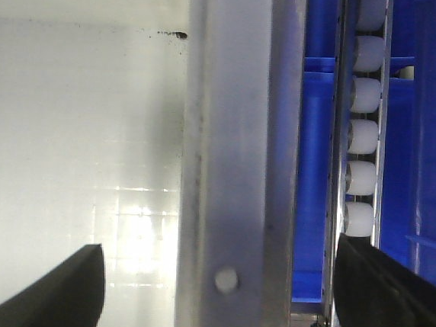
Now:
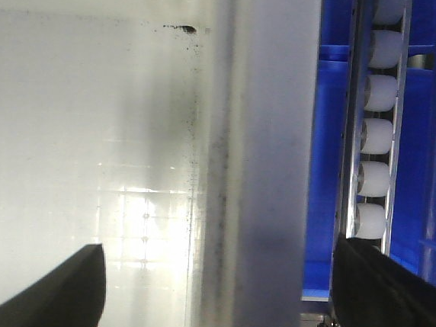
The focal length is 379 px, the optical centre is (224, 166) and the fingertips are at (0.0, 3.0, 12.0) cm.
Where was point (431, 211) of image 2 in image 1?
[418, 208]
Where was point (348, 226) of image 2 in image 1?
[338, 224]
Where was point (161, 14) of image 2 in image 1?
[155, 21]
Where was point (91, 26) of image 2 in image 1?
[89, 33]
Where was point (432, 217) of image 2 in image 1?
[419, 214]
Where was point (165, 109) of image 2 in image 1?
[158, 110]
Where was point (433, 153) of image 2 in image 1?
[417, 152]
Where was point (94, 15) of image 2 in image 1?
[92, 23]
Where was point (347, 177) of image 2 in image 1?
[335, 177]
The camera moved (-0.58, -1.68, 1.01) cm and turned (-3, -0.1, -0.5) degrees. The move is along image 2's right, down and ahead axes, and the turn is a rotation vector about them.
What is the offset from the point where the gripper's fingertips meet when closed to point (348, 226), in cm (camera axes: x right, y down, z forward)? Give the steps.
Match in image 1: (338, 224)
Lens distortion: small
Corrected for the turn = (338, 224) rotated by (3, 0.1, 0.5) degrees = (338, 205)
Shift in y = 205 − 226 = -21 px
Pixels from centre = 205 − 166 = 39 px
Depth = (focal length × move down − pixels from centre × move ahead) / shift = (379 × (-1.68) − 39 × 1.01) / (-21) = (-636.72 − 39.39) / (-21) = -676.11 / (-21) = 32.2 cm
Right of the camera = (x − centre x) × depth / focal length = (348 − 224) × 32.2 / 379 = 10.5 cm
Down from the camera = (y − centre y) × depth / focal length = (226 − 166) × 32.2 / 379 = 5.1 cm
Offset = (right, down, depth) − fingertips = (10.5, 5.1, 32.2) − (0.0, 3.0, 12.0) = (10.5, 2.1, 20.2) cm
Between the fingers? no
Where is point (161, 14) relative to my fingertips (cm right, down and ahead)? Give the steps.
Match in image 1: (155, 21)
Lens distortion: small
Corrected for the turn = (155, 21) rotated by (3, 0.1, 0.5) degrees = (156, -3)
Shift in y = -3 − 14 = -17 px
Pixels from centre = -3 − 166 = -169 px
Depth = (focal length × move down − pixels from centre × move ahead) / shift = (379 × (-1.68) − (-169) × 1.01) / (-17) = (-636.72 − (-170.69)) / (-17) = -466.03 / (-17) = 27.4 cm
Right of the camera = (x − centre x) × depth / focal length = (161 − 224) × 27.4 / 379 = -4.6 cm
Down from the camera = (y − centre y) × depth / focal length = (14 − 166) × 27.4 / 379 = -11.0 cm
Offset = (right, down, depth) − fingertips = (-4.6, -11.0, 27.4) − (0.0, 3.0, 12.0) = (-4.6, -14.0, 15.4) cm
Between the fingers? no
